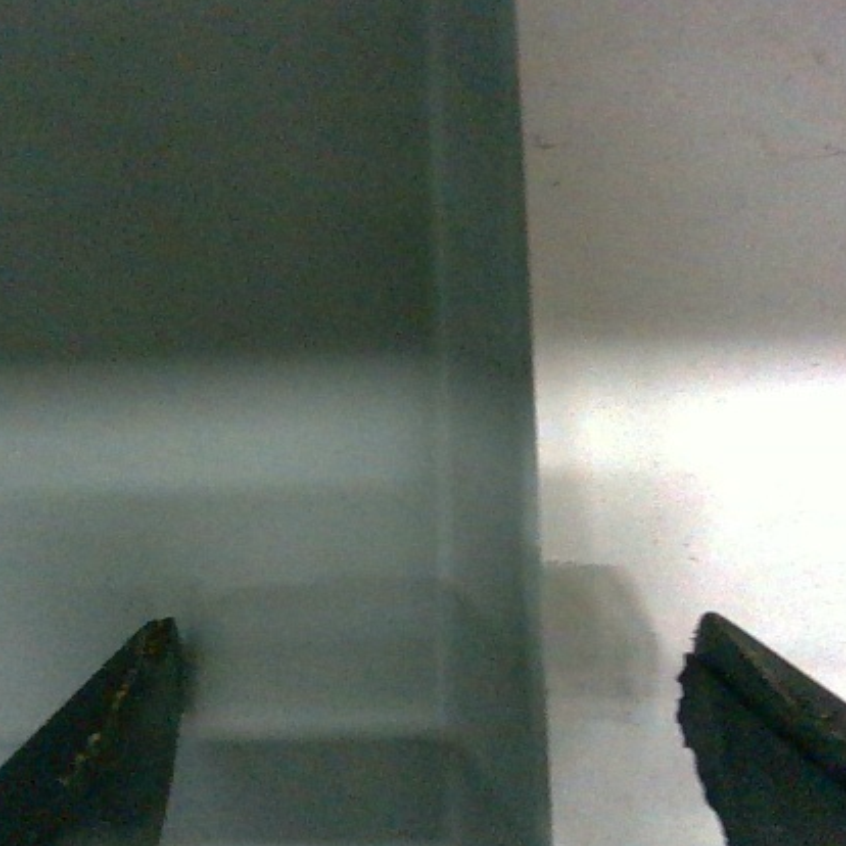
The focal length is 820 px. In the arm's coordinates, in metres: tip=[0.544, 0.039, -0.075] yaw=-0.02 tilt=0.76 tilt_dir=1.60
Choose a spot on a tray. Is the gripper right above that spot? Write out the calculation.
Tray: at (48, 262)
Spot straight below the gripper: (416, 643)
Gap right in the image: about -0.050 m
Gap up in the image: about 0.050 m
Image right, in the arm's axes = (cos(yaw), sin(yaw)) = (cos(-0.02), sin(-0.02)) = (1.000, -0.020)
Image up, in the arm's axes = (-sin(yaw), cos(yaw)) = (0.020, 1.000)
Move = gap right * image right + gap up * image up = -0.050 * (1.000, -0.020) + 0.050 * (0.020, 1.000) = (-0.049, 0.051) m
New position = tip + move = (0.544, 0.039) + (-0.049, 0.051) = (0.495, 0.090) m
Length of the move = sqrt((-0.049)^2 + 0.051^2) = 0.071 m
Lined up (within 0.02 m)? 0.071 >= 0.02, so no
